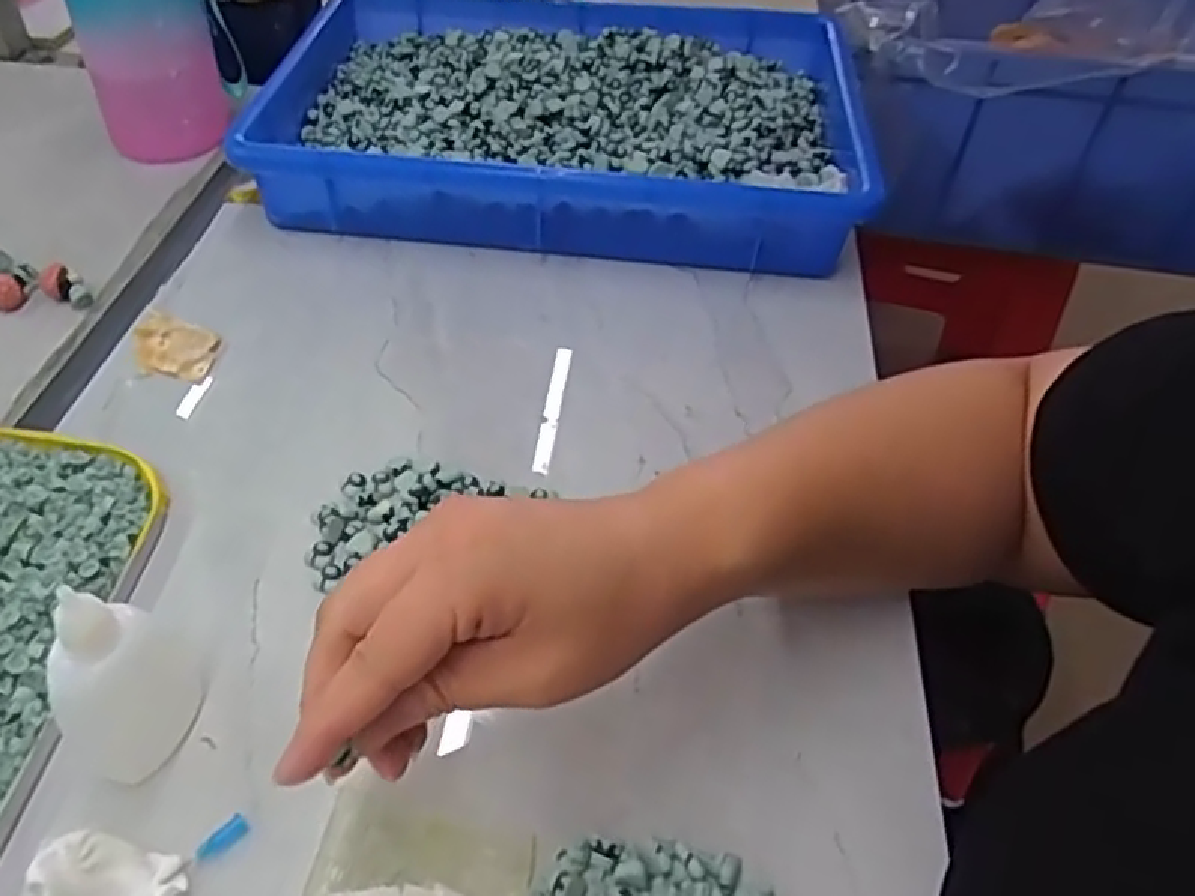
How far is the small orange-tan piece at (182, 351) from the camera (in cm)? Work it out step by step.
Endpoints: (132, 334), (213, 363)
Physical size ~ 4.6 cm
Size in the image = sqrt((213 - 132)**2 + (363 - 334)**2) = 86 px
Focal length ~ 910 px
Distance = focal length * physical size / size in the image = 910 * 4.6 / 86 = 48.7 cm
